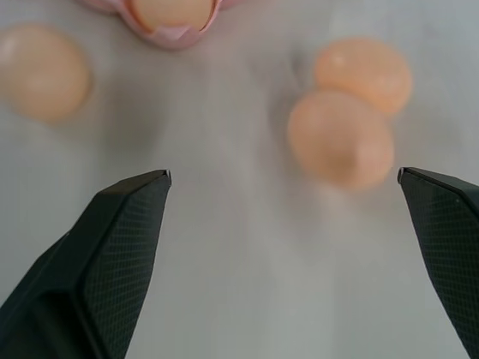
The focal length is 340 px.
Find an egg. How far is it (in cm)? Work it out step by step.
Pixel: (341, 142)
Opposite edges: (326, 181), (356, 99)
Size in the image = √((356 - 326)² + (181 - 99)²) = 87 px
True size ≈ 3.9 cm
Depth = focal length × true size / size in the image = 340 × 3.9 / 87 = 15.2 cm
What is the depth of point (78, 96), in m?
0.153
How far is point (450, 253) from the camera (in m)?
0.076
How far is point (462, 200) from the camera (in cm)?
7.3
